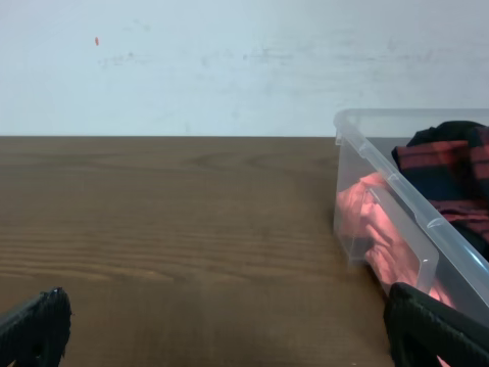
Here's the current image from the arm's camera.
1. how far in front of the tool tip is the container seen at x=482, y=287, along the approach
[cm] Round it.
About 4 centimeters along the axis.
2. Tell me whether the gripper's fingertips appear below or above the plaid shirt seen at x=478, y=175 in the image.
In the image, the gripper's fingertips are below the plaid shirt seen at x=478, y=175.
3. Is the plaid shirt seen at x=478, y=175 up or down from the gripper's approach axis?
In the gripper's frame, the vertical direction toward the plaid shirt seen at x=478, y=175 is down.
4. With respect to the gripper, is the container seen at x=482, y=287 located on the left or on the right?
Hmm, right.
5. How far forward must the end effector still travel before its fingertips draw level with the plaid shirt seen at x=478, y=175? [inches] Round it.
About 6 inches along the axis.
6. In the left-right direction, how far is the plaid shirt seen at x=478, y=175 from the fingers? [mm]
190 millimeters to the right to line up with the plaid shirt seen at x=478, y=175.
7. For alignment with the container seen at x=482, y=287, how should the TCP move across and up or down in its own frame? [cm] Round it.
The alignment correction needed for the container seen at x=482, y=287 in the gripper frame is 12 centimeters to the right and 4 centimeters down.
